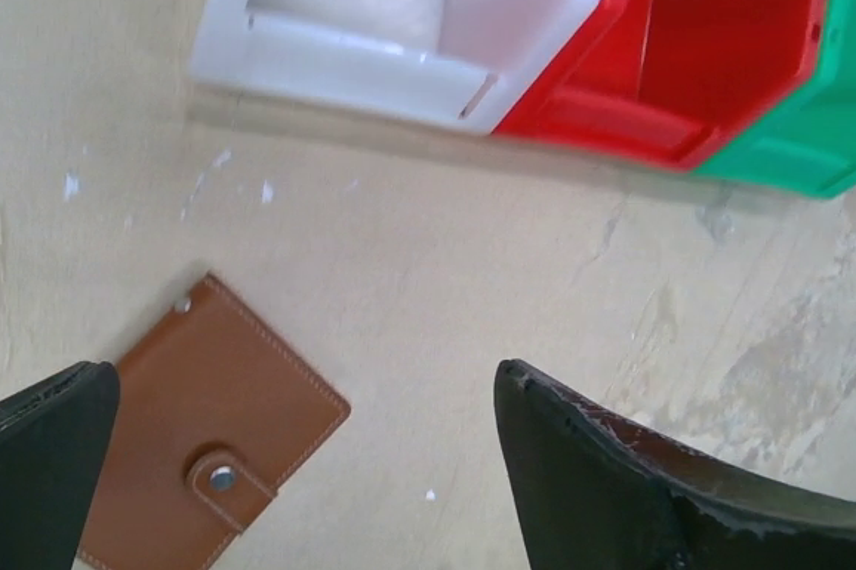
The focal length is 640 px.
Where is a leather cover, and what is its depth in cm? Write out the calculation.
Position in the image: (231, 410)
Edge pixels: (80, 557), (281, 339)
Apparent span = √((281 − 80)² + (557 − 339)²) = 297 px
Real span ≈ 10.3 cm
Depth = focal length × real span / apparent span = 640 × 10.3 / 297 = 22.2 cm
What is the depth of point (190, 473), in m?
0.230
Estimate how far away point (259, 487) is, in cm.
24.3
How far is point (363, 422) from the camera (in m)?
0.282
